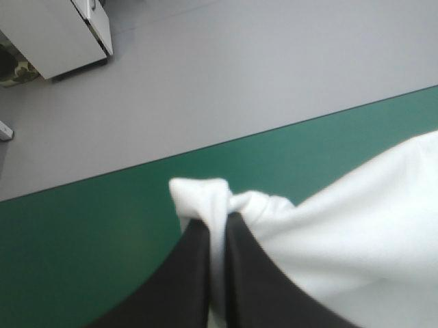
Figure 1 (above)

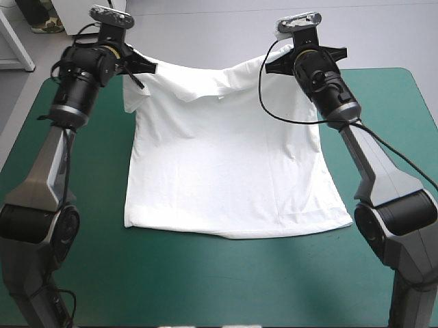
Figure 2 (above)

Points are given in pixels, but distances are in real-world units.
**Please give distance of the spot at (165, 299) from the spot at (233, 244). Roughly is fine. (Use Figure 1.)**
1 inch

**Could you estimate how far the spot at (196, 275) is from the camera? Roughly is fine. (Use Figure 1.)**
3 inches

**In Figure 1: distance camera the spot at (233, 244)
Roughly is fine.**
4 inches

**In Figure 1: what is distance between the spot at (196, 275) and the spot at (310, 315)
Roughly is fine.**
1 inch

